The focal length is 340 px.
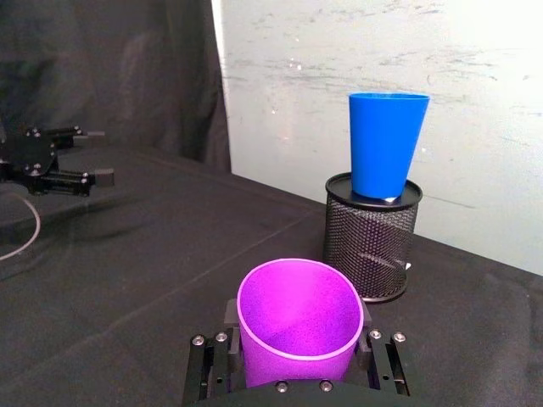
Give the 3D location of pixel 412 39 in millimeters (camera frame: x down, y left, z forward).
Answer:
(-300, -257, 602)

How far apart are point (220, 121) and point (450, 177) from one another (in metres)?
0.67

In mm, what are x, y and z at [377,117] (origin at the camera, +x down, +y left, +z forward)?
(-66, -81, 251)

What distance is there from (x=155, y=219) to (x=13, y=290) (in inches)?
7.07

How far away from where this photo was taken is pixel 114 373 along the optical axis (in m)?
0.23

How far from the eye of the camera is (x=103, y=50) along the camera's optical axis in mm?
768

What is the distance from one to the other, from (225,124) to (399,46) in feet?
1.88

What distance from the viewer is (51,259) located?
36.8 cm

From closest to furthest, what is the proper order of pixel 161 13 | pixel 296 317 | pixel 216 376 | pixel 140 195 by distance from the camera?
pixel 216 376, pixel 296 317, pixel 140 195, pixel 161 13

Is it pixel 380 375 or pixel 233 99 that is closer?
pixel 380 375

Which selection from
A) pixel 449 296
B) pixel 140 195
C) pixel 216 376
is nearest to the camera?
pixel 216 376

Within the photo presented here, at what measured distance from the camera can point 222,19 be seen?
930 mm

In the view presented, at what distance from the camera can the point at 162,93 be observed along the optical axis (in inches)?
34.83

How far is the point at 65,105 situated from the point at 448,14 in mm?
794

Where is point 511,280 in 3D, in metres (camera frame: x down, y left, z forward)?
(0.077, -0.243, 0.335)

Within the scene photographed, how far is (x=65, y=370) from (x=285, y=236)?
25.7cm

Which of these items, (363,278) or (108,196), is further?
(108,196)

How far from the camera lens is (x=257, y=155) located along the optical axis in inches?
39.33

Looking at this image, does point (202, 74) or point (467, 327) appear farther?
point (202, 74)

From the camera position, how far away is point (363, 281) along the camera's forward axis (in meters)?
0.30

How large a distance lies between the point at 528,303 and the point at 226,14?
93.8cm

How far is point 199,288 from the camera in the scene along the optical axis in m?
0.32

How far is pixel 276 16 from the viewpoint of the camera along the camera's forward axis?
2.624ft
